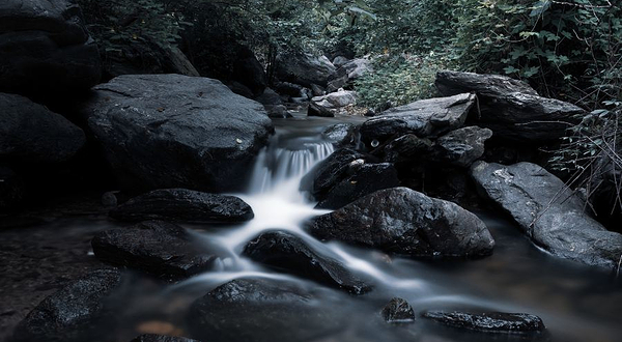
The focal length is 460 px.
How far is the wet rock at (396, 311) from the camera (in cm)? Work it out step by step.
Edges: (381, 312), (414, 312)
Physical size ≈ 26.3 cm
Size in pixels = 414 - 381 = 33 px
Distance from the camera = focal length * physical size / size in pixels = 460 * 26.3 / 33 = 366.6 cm
